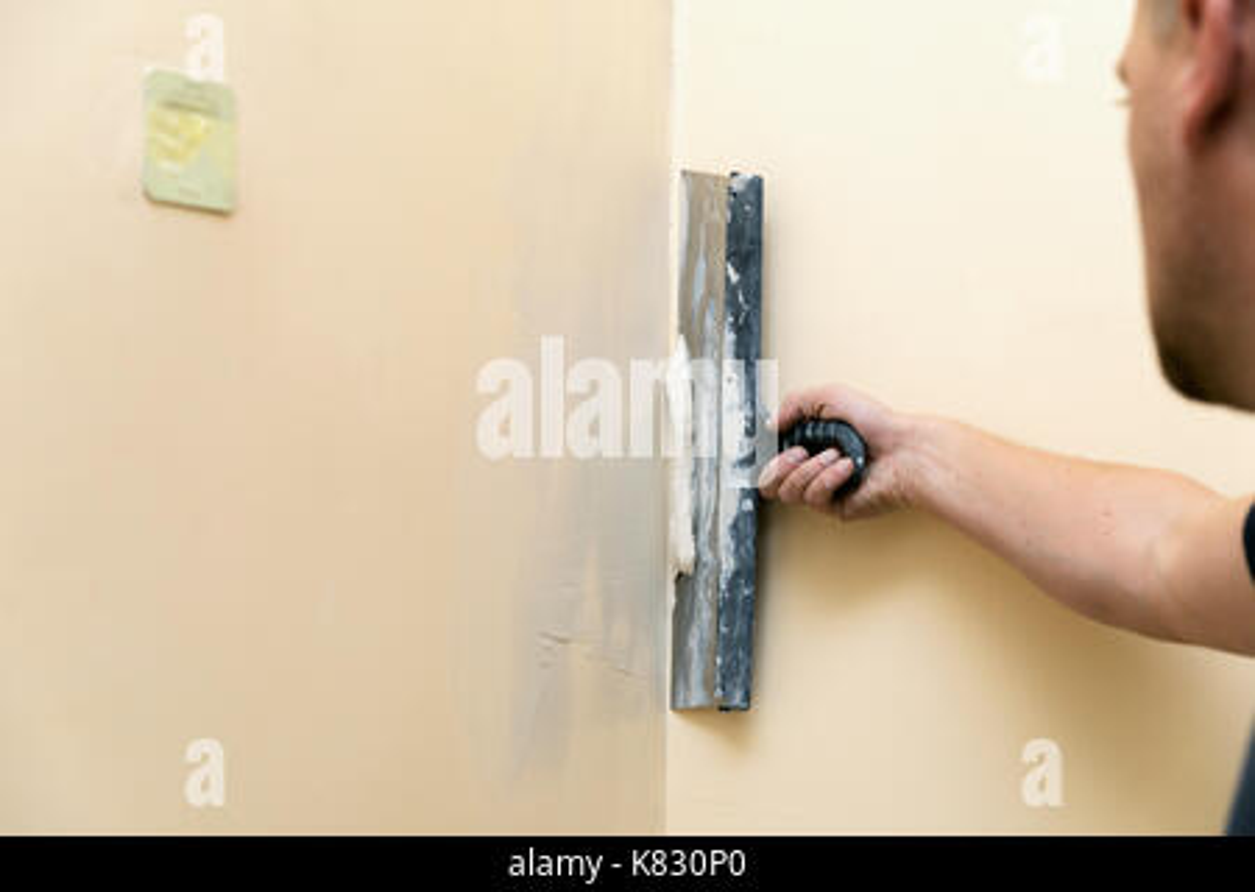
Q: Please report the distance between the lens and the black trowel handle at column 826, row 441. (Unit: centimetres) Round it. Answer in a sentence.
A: From where the picture was taken, the black trowel handle at column 826, row 441 is about 136 centimetres away.
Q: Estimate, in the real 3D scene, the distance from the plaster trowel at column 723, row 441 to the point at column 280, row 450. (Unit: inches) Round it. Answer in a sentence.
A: From the plaster trowel at column 723, row 441 to the point at column 280, row 450 it is 15 inches.
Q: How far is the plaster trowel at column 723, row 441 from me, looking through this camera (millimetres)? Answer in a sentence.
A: From the lens, the plaster trowel at column 723, row 441 is about 1413 millimetres away.
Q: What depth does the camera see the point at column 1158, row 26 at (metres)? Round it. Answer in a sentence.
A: In this image, the depth of the point at column 1158, row 26 is roughly 1.04 metres.
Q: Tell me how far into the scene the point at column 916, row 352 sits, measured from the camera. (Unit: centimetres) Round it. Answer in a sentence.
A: In camera coordinates, the point at column 916, row 352 has a depth of 135 centimetres.
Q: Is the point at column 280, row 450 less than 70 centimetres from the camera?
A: No.
